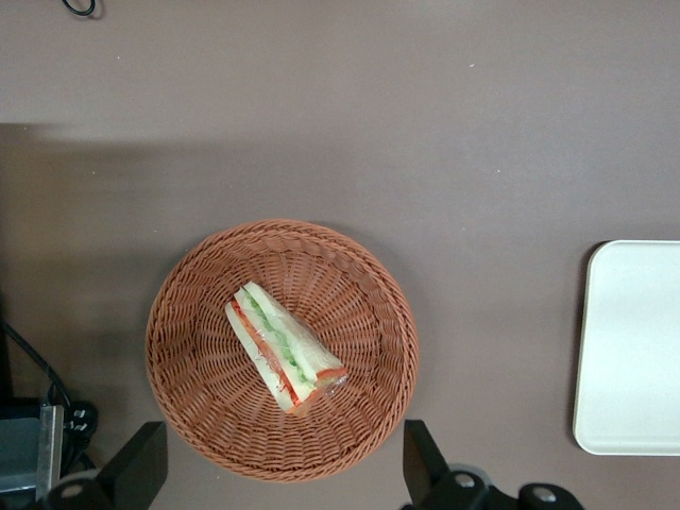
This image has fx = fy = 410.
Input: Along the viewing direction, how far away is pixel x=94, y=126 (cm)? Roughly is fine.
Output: 47 centimeters or so.
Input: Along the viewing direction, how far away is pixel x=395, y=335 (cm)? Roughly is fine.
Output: 45 centimeters or so.
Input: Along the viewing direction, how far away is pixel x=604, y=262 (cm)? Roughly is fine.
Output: 48 centimeters or so.
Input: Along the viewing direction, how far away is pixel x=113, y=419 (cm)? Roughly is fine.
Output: 50 centimeters or so.
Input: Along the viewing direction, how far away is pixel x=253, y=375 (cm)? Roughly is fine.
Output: 48 centimeters or so.
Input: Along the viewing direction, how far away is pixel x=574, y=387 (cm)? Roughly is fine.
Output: 50 centimeters or so.
